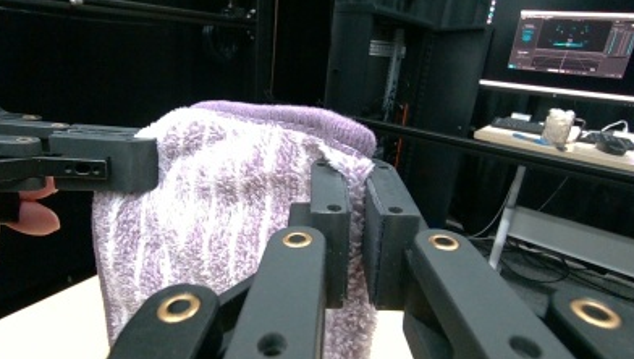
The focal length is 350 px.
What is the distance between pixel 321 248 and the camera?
2.74 inches

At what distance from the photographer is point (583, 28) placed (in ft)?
4.128

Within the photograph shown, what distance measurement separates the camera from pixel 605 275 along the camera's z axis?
171.9cm

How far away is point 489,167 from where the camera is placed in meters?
1.897

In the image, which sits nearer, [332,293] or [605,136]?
[332,293]

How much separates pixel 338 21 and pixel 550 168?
3.298ft

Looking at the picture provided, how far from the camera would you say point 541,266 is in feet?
5.848

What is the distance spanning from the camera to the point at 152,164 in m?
0.154

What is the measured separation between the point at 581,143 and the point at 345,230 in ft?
4.613

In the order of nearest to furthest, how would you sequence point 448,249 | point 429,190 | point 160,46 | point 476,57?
point 448,249, point 160,46, point 476,57, point 429,190

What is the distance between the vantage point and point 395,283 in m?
0.083

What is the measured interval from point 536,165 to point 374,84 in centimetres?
109.9

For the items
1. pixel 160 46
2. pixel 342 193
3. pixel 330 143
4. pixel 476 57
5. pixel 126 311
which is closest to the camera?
pixel 342 193

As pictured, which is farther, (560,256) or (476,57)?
(560,256)

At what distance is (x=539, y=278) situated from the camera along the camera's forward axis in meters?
1.685

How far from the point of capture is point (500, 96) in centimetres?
183.4

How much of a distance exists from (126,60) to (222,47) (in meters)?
0.386

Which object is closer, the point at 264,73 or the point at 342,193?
the point at 342,193

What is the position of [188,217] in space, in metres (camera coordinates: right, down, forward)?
(-0.054, 0.016, 0.148)

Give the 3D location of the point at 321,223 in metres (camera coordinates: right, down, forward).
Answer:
(0.001, 0.010, 0.082)

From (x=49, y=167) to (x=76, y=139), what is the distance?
0.048 ft

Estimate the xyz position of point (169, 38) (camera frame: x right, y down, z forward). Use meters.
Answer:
(-0.480, -0.460, 1.135)

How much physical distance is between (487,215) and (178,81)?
1.682 m
